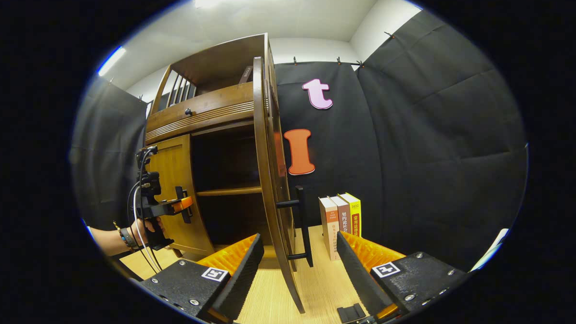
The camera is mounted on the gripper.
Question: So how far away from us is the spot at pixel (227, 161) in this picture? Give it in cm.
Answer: 79.0 centimeters.

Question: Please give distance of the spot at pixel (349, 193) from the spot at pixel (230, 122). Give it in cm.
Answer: 85.7 centimeters.

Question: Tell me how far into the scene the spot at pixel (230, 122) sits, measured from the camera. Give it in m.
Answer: 0.464 meters.

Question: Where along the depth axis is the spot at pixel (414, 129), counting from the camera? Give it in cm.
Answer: 63.6 centimeters.

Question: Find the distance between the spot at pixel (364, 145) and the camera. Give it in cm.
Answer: 95.5 centimeters.

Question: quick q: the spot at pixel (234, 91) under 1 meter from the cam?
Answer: Yes.

